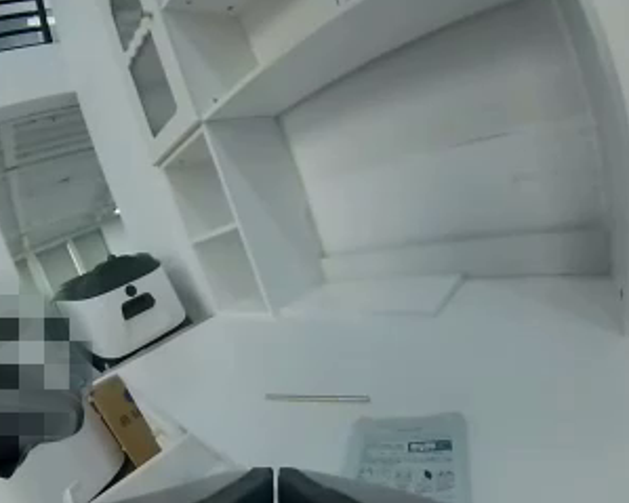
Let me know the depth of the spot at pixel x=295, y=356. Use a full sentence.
The estimated depth of the spot at pixel x=295, y=356 from the camera is 540 mm.
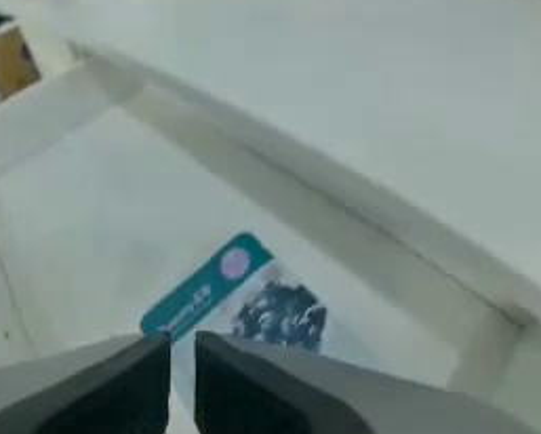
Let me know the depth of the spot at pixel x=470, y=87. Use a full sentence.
The estimated depth of the spot at pixel x=470, y=87 from the camera is 191 mm.
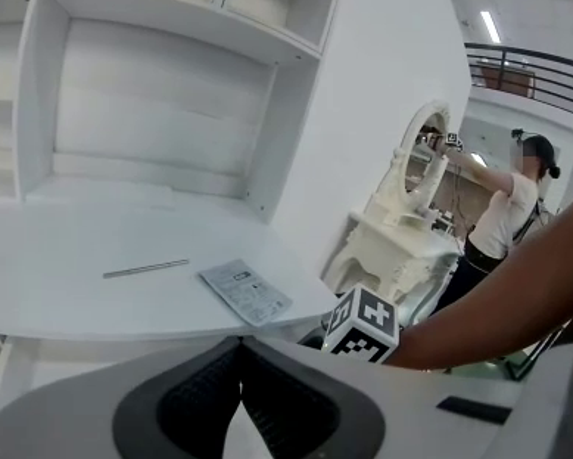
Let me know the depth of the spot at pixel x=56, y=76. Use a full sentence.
The estimated depth of the spot at pixel x=56, y=76 from the camera is 339 mm.
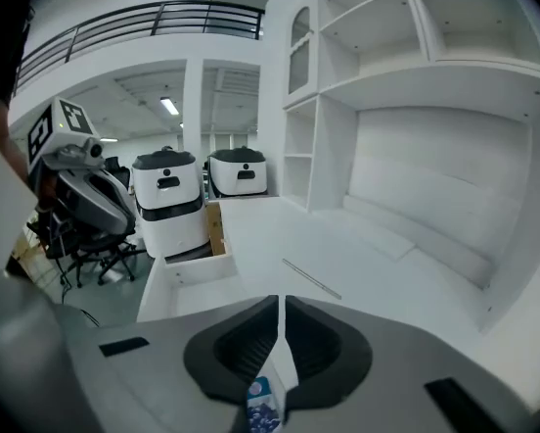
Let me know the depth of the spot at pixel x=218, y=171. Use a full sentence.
The estimated depth of the spot at pixel x=218, y=171 from the camera is 1280 mm.
